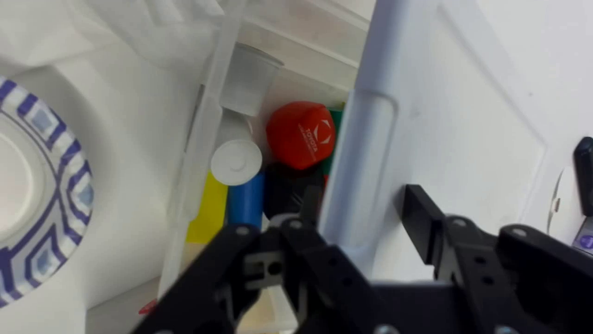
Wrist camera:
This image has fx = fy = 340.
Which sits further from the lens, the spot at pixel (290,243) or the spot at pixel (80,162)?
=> the spot at pixel (80,162)
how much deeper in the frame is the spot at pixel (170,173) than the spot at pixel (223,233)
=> 15.9 centimetres
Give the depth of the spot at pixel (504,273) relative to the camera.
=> 9.1 centimetres
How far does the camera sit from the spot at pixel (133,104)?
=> 25.0 centimetres
